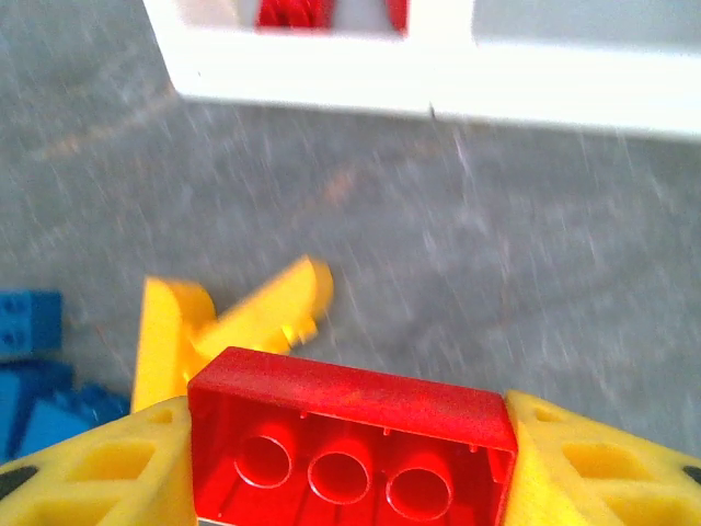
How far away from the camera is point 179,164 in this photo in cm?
23.1

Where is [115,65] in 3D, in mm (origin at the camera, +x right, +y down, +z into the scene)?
(-138, -112, 245)

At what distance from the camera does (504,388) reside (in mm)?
189

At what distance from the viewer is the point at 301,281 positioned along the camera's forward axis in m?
0.179

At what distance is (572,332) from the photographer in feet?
0.611

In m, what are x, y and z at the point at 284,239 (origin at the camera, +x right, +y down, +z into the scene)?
(-0.036, -0.010, 0.215)

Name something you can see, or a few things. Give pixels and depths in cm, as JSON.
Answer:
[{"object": "table", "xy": [526, 251], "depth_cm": 19.3}, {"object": "red brick", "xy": [351, 423], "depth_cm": 8.4}, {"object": "tray", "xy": [330, 82], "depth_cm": 18.1}]

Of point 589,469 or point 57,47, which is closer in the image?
point 589,469

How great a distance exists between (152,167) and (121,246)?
4.6 cm

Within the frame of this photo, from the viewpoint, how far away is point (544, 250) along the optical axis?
192 millimetres

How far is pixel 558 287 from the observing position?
0.621 ft

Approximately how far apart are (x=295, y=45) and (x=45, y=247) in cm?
18.4

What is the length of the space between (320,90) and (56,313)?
0.187 m

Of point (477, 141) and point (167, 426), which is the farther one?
point (477, 141)

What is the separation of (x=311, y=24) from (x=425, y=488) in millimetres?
201

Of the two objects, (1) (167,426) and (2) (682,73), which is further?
(2) (682,73)

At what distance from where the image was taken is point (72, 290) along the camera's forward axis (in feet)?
0.773

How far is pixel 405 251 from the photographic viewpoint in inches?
8.01
